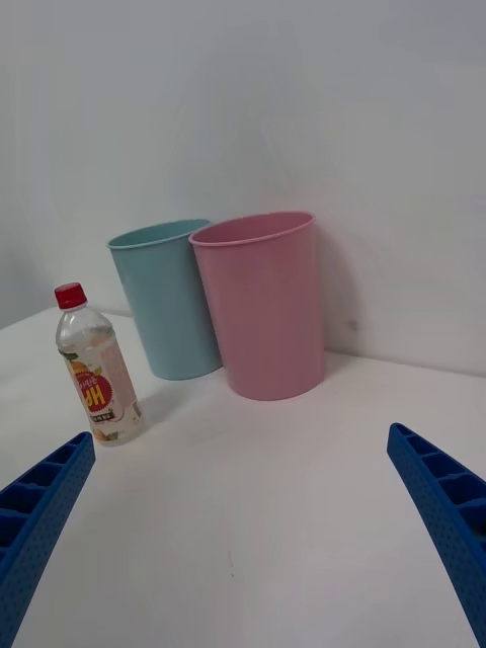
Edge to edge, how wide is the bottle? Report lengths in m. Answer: Approximately 0.061 m
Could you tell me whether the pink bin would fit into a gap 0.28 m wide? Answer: Yep
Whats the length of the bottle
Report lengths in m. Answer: Approximately 0.207 m
